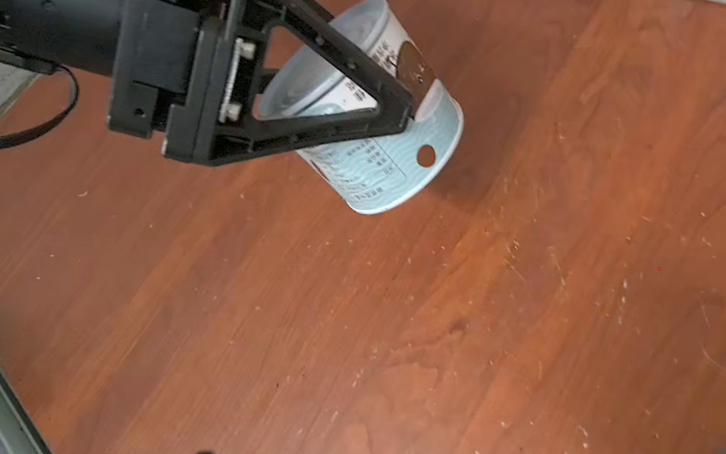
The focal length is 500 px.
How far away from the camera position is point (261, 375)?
0.330 metres

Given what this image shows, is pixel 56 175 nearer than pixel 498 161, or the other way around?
pixel 498 161

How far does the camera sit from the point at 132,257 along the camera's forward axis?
42.4cm

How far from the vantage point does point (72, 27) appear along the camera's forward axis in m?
0.190

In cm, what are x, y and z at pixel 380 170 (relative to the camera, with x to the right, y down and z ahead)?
(0.9, -2.4, 22.4)

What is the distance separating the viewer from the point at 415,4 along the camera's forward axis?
396 millimetres

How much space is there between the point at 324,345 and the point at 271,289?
5.8 cm

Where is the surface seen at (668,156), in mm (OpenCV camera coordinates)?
(175, -37, 256)

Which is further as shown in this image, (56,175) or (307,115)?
(56,175)

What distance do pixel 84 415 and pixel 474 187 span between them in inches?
11.53

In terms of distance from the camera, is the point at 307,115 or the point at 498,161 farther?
the point at 498,161

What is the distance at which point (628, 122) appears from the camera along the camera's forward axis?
0.275m

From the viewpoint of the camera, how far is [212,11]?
18.1 centimetres

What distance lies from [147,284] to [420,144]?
26.5 cm

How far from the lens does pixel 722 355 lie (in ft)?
0.696

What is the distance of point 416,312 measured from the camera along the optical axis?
29.6 centimetres

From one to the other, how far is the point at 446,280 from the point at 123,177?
308mm
